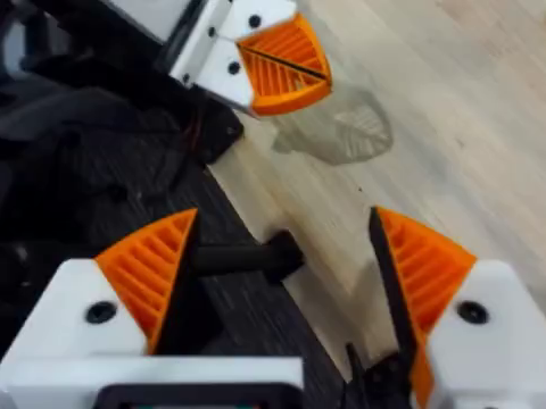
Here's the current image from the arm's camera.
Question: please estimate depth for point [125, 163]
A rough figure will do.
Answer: 186 cm

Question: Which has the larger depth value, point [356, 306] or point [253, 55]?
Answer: Point [356, 306]

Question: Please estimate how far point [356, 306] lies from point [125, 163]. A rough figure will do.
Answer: 163 cm

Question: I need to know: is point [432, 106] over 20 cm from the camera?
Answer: Yes

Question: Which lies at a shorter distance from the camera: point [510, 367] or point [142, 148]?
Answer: Point [510, 367]

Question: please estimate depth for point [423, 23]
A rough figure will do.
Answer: 42 cm

